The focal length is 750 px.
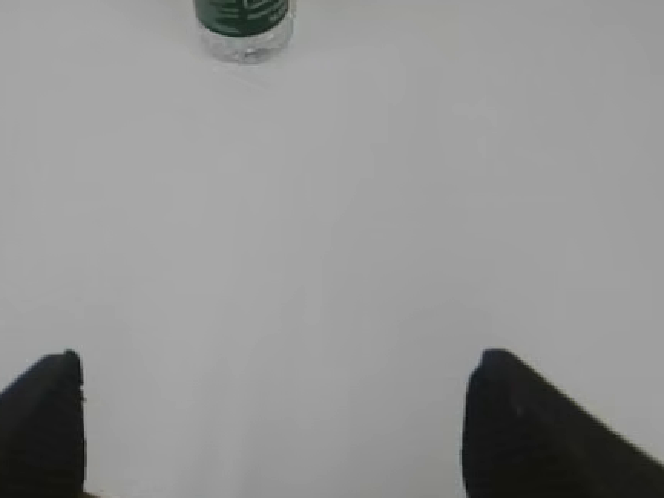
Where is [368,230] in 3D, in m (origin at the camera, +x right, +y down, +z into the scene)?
(0.020, -0.010, 0.421)

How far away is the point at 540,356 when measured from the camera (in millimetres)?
381

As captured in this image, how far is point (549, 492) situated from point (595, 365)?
0.306 m

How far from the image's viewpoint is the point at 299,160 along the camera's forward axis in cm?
44.9

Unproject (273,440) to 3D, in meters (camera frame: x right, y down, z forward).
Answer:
(-0.028, 0.091, 0.360)

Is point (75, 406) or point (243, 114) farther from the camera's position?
point (243, 114)

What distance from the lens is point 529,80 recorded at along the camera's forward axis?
478 millimetres

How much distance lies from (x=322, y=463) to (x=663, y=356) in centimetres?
17.2

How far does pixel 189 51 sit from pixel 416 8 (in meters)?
0.158

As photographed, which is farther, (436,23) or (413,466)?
(436,23)

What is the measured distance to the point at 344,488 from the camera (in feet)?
1.143

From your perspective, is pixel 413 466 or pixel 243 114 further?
pixel 243 114

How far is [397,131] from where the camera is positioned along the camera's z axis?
45.9 cm

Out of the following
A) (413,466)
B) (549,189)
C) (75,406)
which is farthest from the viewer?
(549,189)

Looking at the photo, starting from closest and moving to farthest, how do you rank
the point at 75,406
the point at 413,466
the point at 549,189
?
the point at 75,406, the point at 413,466, the point at 549,189

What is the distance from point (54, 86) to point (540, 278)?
325 millimetres

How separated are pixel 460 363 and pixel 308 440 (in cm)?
8.4

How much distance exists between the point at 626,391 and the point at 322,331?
146 millimetres

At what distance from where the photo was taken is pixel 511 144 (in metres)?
0.451

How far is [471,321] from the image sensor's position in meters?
0.392

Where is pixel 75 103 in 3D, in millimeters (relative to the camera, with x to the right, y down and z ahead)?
(-166, -95, 475)

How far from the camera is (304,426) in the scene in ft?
1.192

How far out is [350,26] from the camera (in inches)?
20.05
